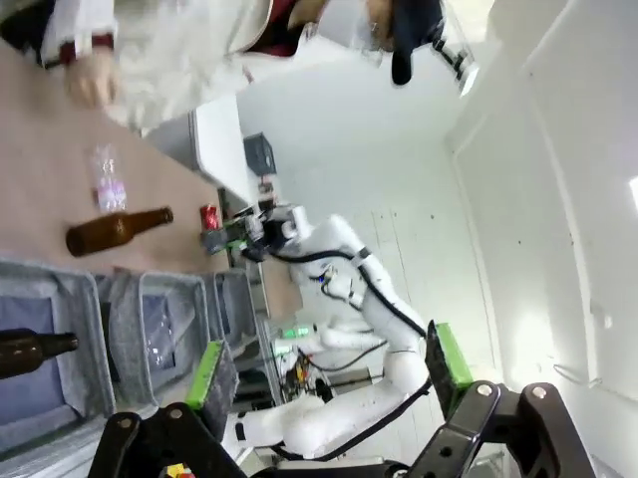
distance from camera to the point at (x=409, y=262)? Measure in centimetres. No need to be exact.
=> 364 cm
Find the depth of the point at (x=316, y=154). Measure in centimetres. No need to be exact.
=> 365 cm
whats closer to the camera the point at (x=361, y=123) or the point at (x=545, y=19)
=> the point at (x=545, y=19)
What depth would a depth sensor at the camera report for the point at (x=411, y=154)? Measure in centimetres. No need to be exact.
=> 367 cm
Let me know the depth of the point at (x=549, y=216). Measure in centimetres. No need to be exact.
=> 201 cm
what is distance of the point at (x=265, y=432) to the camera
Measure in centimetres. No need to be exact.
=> 91 cm
